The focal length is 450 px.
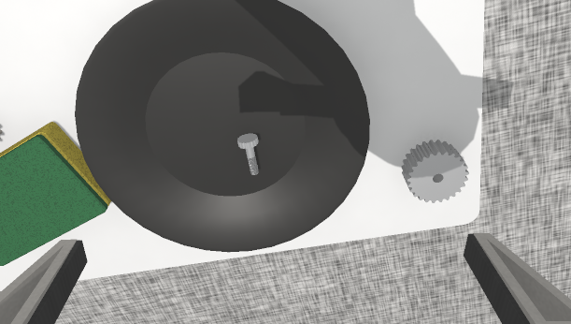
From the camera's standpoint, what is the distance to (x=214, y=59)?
0.952ft

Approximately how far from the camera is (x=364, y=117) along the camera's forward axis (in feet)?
0.975

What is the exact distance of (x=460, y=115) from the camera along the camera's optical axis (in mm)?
318

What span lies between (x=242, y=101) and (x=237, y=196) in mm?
78

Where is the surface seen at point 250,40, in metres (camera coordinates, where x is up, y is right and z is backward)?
(0.076, -0.022, -0.279)

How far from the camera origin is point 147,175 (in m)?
0.329

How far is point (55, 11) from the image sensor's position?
277 millimetres

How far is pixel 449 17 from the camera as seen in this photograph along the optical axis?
283 mm

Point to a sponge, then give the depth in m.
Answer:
(23,196), 0.316 m

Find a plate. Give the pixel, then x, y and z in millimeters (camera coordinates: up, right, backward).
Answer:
(213, 94), at (46, -49, -302)

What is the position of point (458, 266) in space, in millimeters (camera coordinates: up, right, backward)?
(-88, 147, -390)

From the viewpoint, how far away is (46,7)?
0.275 meters

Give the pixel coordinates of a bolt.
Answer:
(249,151)

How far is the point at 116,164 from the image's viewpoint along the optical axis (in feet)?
1.044

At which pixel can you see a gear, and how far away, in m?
(435, 171), 0.320 m
